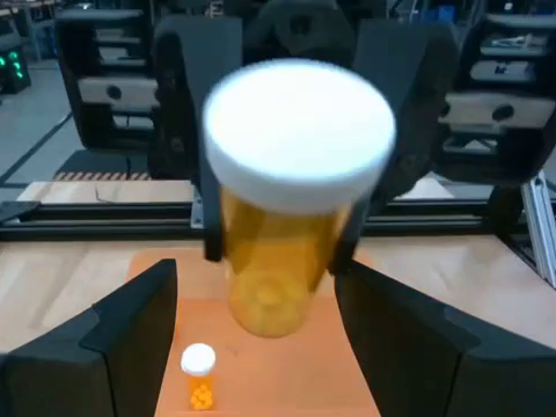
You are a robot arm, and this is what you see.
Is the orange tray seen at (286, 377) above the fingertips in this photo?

no

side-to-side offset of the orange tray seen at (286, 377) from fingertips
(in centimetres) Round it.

right by 5 centimetres

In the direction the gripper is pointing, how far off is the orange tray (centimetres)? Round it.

18 centimetres

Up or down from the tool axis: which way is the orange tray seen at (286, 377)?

down

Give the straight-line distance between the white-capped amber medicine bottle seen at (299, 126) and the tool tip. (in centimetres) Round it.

7 centimetres

